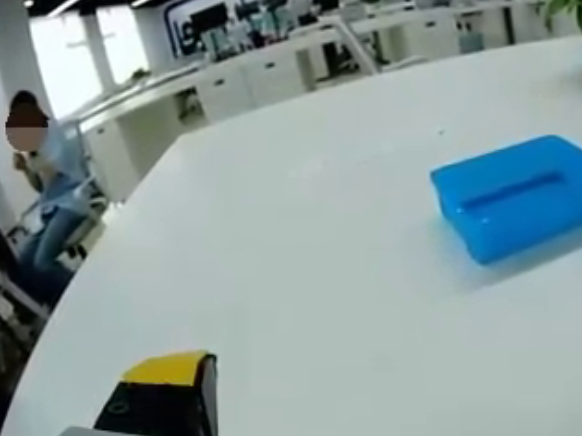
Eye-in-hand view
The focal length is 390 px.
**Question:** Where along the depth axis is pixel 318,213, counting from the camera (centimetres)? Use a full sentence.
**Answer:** The range from the camera to pixel 318,213 is 51.9 centimetres.

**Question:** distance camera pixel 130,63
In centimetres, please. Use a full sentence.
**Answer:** Pixel 130,63 is at a depth of 572.2 centimetres.

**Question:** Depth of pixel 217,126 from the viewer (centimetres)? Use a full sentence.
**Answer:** The camera is separated from pixel 217,126 by 113.9 centimetres.

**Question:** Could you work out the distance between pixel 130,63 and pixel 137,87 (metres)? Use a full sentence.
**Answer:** Between pixel 130,63 and pixel 137,87, the distance is 1.435 metres.

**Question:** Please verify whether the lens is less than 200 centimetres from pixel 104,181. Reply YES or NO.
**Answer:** NO.

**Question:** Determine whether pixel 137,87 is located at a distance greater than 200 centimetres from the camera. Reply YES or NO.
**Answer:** YES.

